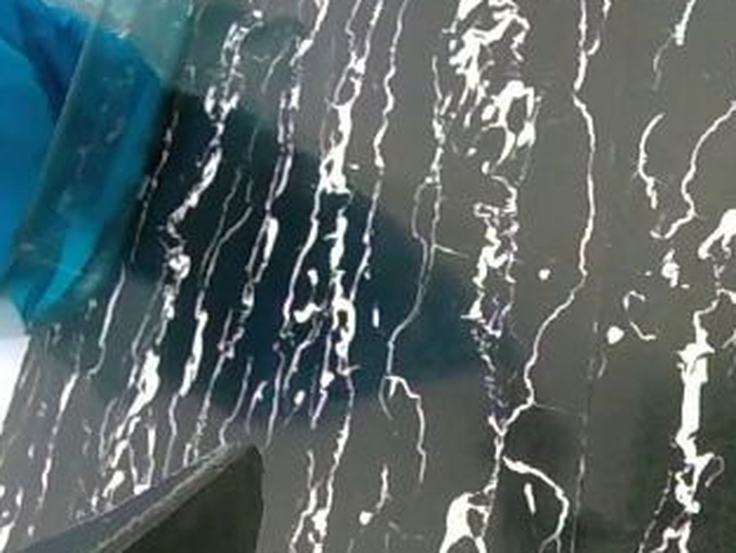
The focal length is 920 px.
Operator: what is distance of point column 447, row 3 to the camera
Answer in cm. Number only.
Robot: 49
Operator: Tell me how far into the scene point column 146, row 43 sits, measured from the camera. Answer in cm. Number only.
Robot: 77
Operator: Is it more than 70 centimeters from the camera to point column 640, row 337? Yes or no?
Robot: no
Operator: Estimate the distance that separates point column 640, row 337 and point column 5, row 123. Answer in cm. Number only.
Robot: 53
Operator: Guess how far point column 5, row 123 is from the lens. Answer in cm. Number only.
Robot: 69
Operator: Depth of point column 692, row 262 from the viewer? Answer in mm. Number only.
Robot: 300
